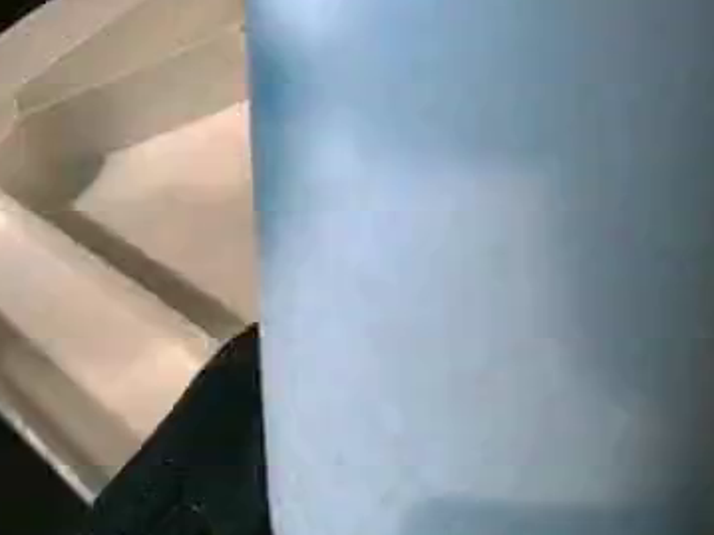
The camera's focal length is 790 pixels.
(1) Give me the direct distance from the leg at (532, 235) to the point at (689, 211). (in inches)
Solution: 0.4 inches
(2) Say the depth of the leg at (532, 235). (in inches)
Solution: Estimated at 2.1 inches.
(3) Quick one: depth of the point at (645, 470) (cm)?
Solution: Estimated at 5.7 centimetres.
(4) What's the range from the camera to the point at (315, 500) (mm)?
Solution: 64 millimetres, roughly.
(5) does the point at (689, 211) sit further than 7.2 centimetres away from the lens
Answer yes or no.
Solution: no
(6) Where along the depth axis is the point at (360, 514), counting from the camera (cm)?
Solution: Its depth is about 6.2 centimetres.
